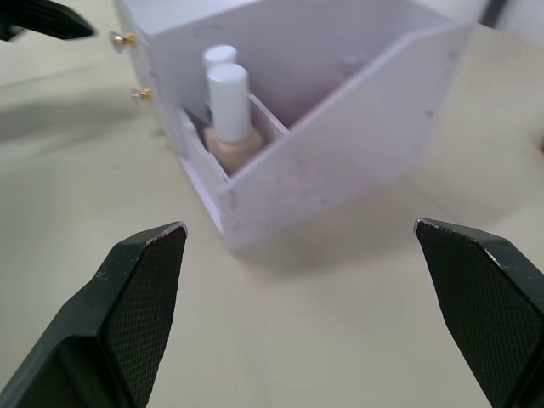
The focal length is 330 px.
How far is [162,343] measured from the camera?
79mm

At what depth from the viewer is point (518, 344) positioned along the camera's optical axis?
0.061 m

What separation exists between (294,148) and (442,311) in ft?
0.462

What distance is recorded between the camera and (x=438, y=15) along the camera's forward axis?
0.243 metres

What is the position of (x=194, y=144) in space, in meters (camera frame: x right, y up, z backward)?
(-0.060, 0.041, -0.257)

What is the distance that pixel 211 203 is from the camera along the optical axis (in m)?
0.275

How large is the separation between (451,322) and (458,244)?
2.0 centimetres

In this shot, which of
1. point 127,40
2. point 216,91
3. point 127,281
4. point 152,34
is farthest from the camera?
point 127,40

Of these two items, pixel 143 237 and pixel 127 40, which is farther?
pixel 127 40

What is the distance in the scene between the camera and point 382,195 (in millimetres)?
305

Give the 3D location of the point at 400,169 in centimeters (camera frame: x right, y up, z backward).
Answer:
(11.5, 2.6, -30.5)

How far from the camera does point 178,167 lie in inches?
12.72

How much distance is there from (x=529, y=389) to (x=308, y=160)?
0.177 m

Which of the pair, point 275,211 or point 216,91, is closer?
point 216,91

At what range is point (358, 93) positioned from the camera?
0.207 m

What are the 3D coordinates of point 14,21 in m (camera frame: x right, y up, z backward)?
(-0.233, 0.159, -0.302)

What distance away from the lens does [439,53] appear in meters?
0.219

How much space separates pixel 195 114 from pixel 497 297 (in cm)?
26.5

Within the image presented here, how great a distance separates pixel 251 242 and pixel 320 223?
62mm

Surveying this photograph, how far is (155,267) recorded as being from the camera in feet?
0.247

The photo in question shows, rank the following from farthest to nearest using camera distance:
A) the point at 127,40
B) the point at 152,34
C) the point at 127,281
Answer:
the point at 127,40 > the point at 152,34 > the point at 127,281

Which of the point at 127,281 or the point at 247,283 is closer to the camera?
the point at 127,281
